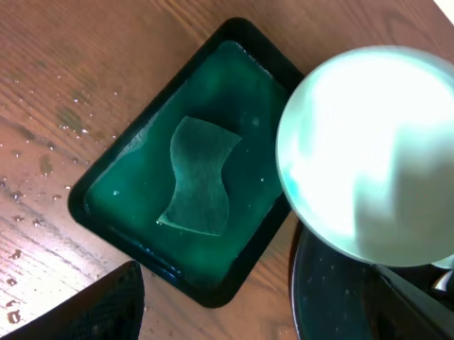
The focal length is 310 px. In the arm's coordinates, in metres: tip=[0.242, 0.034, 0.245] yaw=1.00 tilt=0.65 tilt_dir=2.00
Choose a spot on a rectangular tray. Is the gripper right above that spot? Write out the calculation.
Rectangular tray: at (120, 196)
Spot straight below the gripper: (162, 219)
Offset right in the image ≈ -0.041 m
Offset up in the image ≈ 0.023 m
Image right, in the arm's axes = (cos(yaw), sin(yaw)) = (cos(1.00), sin(1.00)) = (0.540, 0.841)
Image up, in the arm's axes = (-sin(yaw), cos(yaw)) = (-0.841, 0.540)
Move = offset right × image right + offset up × image up = -0.041 × (0.540, 0.841) + 0.023 × (-0.841, 0.540) = (-0.041, -0.022) m
Target = tip + move = (0.242, 0.034) + (-0.041, -0.022) = (0.201, 0.012) m
Distance to move = √((-0.041)² + (-0.022)²) = 0.047 m
Lined up (within 0.02 m)? 0.047 ≥ 0.02, so no
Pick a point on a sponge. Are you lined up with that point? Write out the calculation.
Sponge: at (201, 144)
Spot straight below the gripper: (162, 219)
Offset right in the image ≈ 0.037 m
Offset up in the image ≈ 0.080 m
Image right, in the arm's axes = (cos(yaw), sin(yaw)) = (cos(1.00), sin(1.00)) = (0.540, 0.841)
Image up, in the arm's axes = (-sin(yaw), cos(yaw)) = (-0.841, 0.540)
Move = offset right × image right + offset up × image up = 0.037 × (0.540, 0.841) + 0.080 × (-0.841, 0.540) = (-0.047, 0.074) m
Target = tip + move = (0.242, 0.034) + (-0.047, 0.074) = (0.195, 0.108) m
Distance to move = √((-0.047)² + 0.074²) = 0.088 m
Lined up (within 0.02 m)? 0.088 ≥ 0.02, so no
